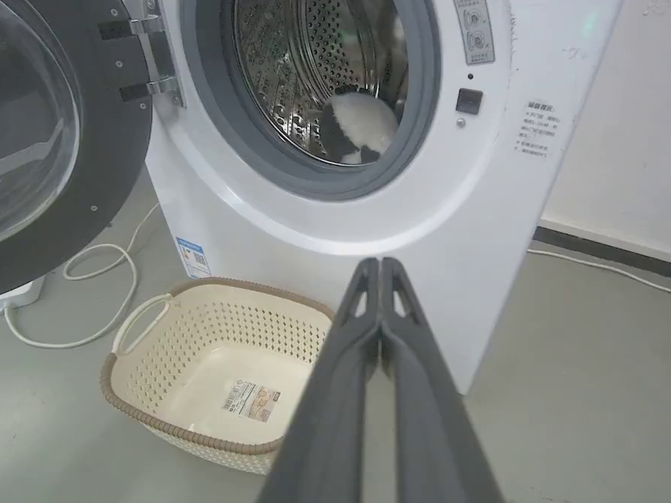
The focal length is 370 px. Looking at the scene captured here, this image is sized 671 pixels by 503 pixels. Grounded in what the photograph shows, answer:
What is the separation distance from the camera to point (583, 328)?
0.712m

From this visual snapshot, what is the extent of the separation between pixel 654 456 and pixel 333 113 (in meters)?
0.779

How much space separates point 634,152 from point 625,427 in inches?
21.46

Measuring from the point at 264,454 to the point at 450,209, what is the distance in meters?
0.352

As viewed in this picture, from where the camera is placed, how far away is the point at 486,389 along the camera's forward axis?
0.626m

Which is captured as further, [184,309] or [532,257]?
[532,257]

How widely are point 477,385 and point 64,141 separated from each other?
0.696 meters

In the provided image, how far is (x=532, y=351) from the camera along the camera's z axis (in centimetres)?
68.0

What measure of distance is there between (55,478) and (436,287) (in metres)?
0.610

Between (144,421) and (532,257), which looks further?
(532,257)

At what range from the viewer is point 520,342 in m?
0.695

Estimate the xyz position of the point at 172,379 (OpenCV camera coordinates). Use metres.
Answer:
(-0.270, 0.213, 0.634)

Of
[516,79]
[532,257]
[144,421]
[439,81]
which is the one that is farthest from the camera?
[532,257]

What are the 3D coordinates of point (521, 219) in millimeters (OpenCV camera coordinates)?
(191, -33, 362)

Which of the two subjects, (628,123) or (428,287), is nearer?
(428,287)

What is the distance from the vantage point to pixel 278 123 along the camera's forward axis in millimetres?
619

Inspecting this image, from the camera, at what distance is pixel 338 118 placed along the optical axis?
0.657 metres

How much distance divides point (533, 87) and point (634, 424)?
60.4 centimetres

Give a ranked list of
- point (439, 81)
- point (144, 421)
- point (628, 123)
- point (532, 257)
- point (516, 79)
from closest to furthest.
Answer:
point (516, 79), point (439, 81), point (144, 421), point (628, 123), point (532, 257)

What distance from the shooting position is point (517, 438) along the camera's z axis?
0.560 metres

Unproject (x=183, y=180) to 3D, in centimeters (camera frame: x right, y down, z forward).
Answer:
(-24.6, -11.7, 62.0)

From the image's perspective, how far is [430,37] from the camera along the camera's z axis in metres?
0.328

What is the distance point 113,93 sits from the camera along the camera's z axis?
471 mm
